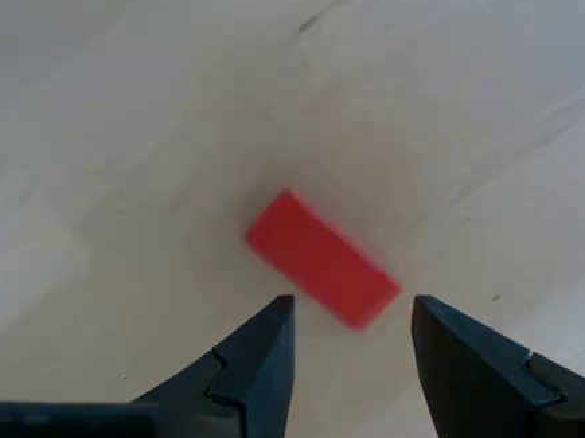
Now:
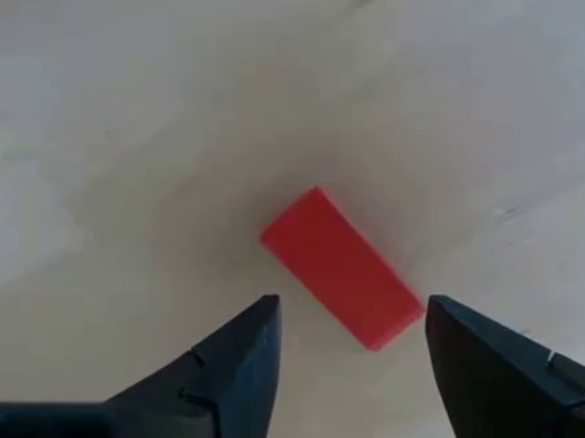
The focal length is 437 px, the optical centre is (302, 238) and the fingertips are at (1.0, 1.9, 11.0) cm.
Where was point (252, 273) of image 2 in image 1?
[240, 271]
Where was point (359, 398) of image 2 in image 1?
[349, 378]
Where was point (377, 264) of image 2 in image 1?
[350, 252]
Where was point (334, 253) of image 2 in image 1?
[307, 244]
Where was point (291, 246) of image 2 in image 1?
[272, 244]
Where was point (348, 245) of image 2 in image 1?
[319, 235]
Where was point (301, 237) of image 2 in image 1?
[280, 235]
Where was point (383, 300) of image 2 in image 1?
[361, 284]
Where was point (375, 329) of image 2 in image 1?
[357, 312]
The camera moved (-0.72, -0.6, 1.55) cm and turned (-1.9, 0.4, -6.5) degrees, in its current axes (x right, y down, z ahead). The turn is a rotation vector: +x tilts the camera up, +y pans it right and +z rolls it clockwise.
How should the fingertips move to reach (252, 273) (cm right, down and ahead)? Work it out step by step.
Same point in image 1: (240, 271)
Lens distortion: small
Corrected for the turn = (240, 271) rotated by (1.9, -0.4, 6.5) degrees = (234, 249)
Disparity in y = 249 − 273 = -24 px
Pixels from centre = 249 − 238 = 11 px
Depth = (focal length × move down − pixels from centre × move ahead) / disparity = (437 × (-0.6) − 11 × 1.55) / (-24) = (-262.2 − 17.05) / (-24) = -279.25 / (-24) = 11.6 cm
Right of the camera = (x − centre x) × depth / focal length = (252 − 302) × 11.6 / 437 = -1.3 cm
Down from the camera = (y − centre y) × depth / focal length = (273 − 238) × 11.6 / 437 = 0.9 cm
Offset = (right, down, depth) − fingertips = (-1.3, 0.9, 11.6) − (1.0, 1.9, 11.0) = (-2.3, -1.0, 0.6) cm
Between the fingers? maybe
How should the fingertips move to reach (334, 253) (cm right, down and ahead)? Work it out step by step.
Same point in image 1: (307, 244)
Lens distortion: small
Corrected for the turn = (307, 244) rotated by (1.9, -0.4, 6.5) degrees = (304, 230)
Disparity in x = 304 − 334 = -30 px
Pixels from centre = 304 − 302 = 2 px
Depth = (focal length × move right − pixels from centre × move ahead) / disparity = (437 × (-0.72) − 2 × 1.55) / (-30) = (-314.64 − 3.1) / (-30) = -317.74 / (-30) = 10.6 cm
Right of the camera = (x − centre x) × depth / focal length = (334 − 302) × 10.6 / 437 = 0.8 cm
Down from the camera = (y − centre y) × depth / focal length = (253 − 238) × 10.6 / 437 = 0.4 cm
Offset = (right, down, depth) − fingertips = (0.8, 0.4, 10.6) − (1.0, 1.9, 11.0) = (-0.2, -1.5, -0.4) cm
Between the fingers? maybe
